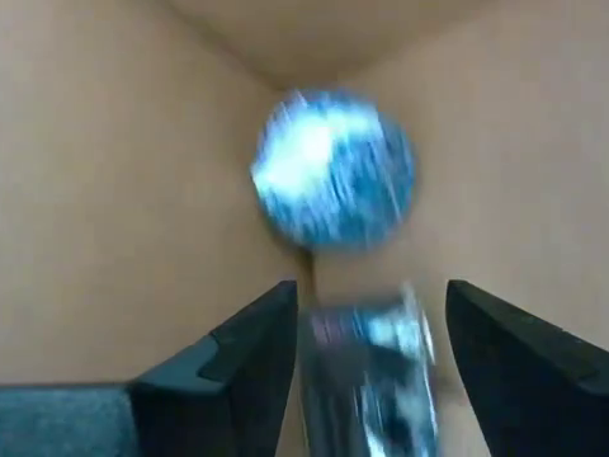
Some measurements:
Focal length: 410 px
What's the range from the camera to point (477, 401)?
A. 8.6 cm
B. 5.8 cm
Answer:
A.
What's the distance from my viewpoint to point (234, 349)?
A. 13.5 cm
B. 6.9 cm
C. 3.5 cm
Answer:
B.
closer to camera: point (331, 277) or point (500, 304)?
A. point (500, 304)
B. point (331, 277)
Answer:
A.
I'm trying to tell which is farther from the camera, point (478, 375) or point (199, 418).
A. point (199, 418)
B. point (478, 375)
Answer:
B.
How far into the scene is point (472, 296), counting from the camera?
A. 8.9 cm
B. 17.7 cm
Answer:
A.
